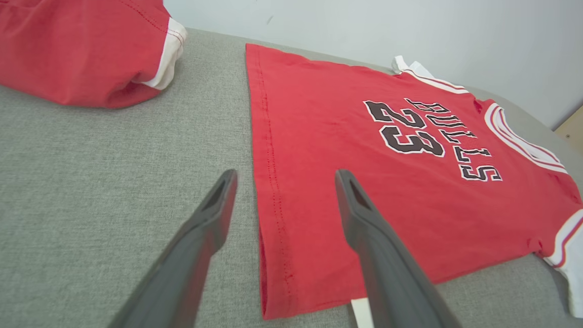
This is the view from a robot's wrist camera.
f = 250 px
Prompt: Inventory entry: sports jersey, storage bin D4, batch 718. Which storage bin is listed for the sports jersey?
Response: Bin D4

Prompt: How far back from the lens is the surface at x=386, y=146?
Response: 25.2 centimeters.

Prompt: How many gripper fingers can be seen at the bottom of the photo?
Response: Two

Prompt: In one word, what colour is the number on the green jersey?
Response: The jersey is red, and its number is black.

Prompt: Along the viewing direction, how far away is the garment at x=318, y=172?
Response: 20.4 centimeters.

Prompt: Check which of the surface at x=277, y=14 and the surface at x=56, y=52 is farther from the camera.
Response: The surface at x=277, y=14.

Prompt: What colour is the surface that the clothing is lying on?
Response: Grey

